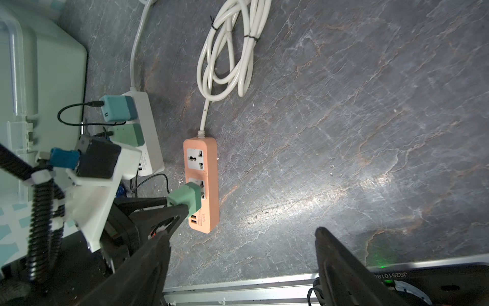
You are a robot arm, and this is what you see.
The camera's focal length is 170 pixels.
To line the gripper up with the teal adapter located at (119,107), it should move 0.22 m to the left and 0.01 m up.
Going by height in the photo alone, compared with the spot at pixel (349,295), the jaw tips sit higher.
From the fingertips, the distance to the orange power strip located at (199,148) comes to 0.21 m.
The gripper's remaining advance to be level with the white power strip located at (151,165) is 0.23 m.
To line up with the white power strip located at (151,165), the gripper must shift left.
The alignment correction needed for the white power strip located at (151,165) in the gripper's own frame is 0.18 m to the left and 0.09 m down.
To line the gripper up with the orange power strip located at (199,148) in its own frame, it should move 0.07 m to the left and 0.04 m down.
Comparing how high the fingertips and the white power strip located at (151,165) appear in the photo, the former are lower.
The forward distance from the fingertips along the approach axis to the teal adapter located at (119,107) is 0.24 m.
